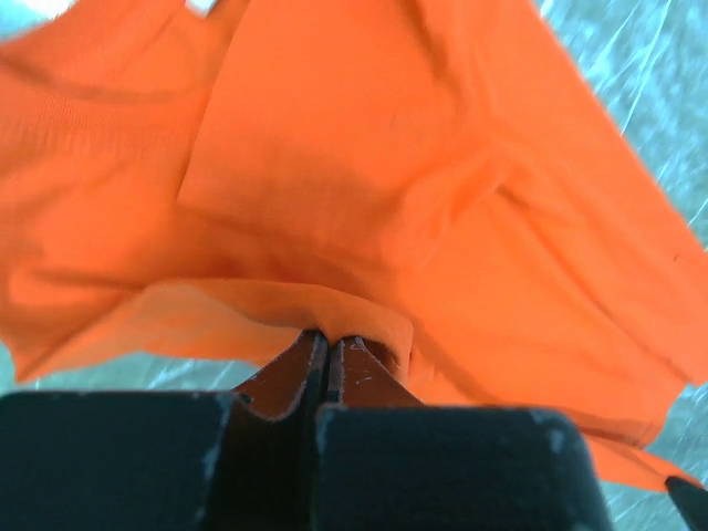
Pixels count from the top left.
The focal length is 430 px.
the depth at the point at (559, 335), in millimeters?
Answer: 357 millimeters.
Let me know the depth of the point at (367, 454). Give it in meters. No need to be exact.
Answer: 0.03 meters.
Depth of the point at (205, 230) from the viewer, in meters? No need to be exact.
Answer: 0.22 meters.
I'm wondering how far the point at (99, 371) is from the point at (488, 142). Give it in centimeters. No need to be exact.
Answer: 26 centimeters.
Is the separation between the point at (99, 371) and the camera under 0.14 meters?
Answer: No.
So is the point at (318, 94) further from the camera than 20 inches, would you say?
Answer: No.
